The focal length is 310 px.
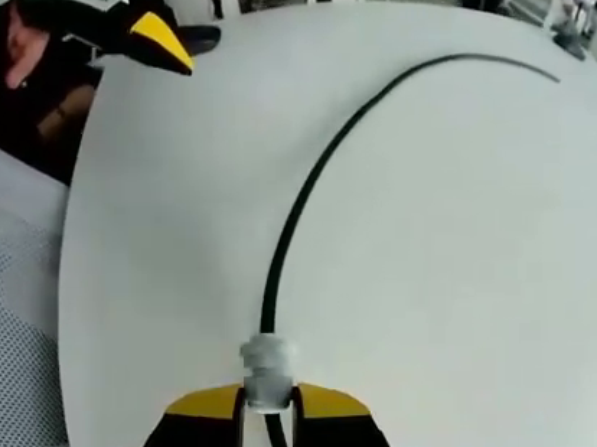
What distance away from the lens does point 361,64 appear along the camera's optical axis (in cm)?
28.6

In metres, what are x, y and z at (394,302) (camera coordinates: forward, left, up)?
(0.161, -0.054, -0.043)

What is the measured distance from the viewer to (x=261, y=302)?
0.163 meters

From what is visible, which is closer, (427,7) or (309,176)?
(309,176)

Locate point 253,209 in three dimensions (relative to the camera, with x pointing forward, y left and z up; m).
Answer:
(0.194, 0.029, 0.009)

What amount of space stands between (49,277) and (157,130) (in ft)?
0.523

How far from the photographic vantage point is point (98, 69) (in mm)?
636

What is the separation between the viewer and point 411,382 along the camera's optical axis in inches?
5.40

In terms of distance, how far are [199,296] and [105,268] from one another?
7.4 cm

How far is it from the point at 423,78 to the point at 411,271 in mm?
216

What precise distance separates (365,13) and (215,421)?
0.495 metres

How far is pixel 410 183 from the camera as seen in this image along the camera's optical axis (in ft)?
0.664

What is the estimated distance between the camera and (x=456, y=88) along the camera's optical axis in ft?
0.878

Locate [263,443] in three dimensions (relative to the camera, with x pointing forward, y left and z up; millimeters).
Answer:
(123, 14, -109)

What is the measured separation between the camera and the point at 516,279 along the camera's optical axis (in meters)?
0.164

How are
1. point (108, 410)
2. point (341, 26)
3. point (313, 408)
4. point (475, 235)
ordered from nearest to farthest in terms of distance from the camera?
point (313, 408)
point (108, 410)
point (475, 235)
point (341, 26)

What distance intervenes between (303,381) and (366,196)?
0.120m

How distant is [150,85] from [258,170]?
19.4cm

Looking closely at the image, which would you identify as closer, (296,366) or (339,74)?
(296,366)

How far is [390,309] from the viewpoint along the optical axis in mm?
159

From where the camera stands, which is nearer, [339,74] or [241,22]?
[339,74]

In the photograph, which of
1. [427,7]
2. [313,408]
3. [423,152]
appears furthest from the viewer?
[427,7]

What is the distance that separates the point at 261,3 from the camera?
1919mm
